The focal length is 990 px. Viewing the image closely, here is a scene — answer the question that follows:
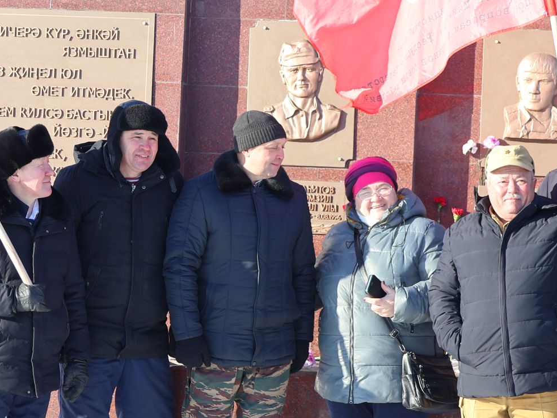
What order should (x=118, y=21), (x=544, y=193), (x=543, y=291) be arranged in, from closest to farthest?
(x=543, y=291), (x=544, y=193), (x=118, y=21)

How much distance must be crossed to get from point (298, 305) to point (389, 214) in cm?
59

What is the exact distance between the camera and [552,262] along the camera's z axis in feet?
13.0

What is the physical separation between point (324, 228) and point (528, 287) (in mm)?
1869

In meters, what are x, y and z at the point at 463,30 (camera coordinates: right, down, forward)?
(0.72, -0.70, 3.86)

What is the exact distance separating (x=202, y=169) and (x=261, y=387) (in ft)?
5.49

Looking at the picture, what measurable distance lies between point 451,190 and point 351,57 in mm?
1670

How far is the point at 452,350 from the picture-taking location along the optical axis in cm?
408

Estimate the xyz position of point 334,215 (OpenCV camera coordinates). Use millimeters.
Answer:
(318, 35, 5652)

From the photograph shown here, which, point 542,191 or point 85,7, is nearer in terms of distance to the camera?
point 542,191

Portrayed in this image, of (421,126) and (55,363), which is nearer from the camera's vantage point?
(55,363)

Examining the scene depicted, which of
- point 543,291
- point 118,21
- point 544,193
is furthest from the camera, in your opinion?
point 118,21

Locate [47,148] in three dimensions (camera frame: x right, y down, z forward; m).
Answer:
(-0.95, -0.25, 4.13)

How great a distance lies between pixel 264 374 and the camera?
444cm

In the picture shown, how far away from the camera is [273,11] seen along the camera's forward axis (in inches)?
223

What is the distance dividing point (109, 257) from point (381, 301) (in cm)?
121

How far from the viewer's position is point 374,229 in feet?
14.8

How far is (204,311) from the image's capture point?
4.41 m

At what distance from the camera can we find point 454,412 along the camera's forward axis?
5.12 m

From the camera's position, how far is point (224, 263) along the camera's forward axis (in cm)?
439

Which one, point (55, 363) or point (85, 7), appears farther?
point (85, 7)

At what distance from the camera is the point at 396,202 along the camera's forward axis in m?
4.54

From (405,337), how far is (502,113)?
5.74 feet
